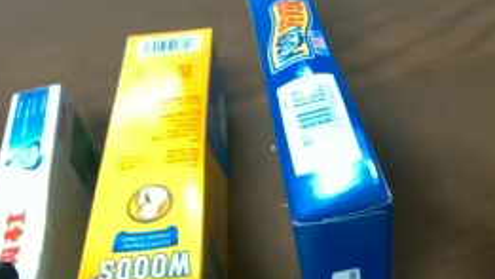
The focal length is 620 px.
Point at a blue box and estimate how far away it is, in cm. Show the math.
Pixel: (340, 198)
Endpoints: (277, 145), (362, 127)
Size in the image = sqrt((362 - 277)^2 + (145 - 127)^2) = 87 px
Real size: about 2.4 cm
Depth = focal length * real size / size in the image = 620 * 2.4 / 87 = 17.1 cm
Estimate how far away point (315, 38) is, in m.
0.199
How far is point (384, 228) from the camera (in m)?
0.162
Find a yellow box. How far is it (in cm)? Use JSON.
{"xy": [154, 276], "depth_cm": 19.7}
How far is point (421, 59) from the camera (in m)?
0.336
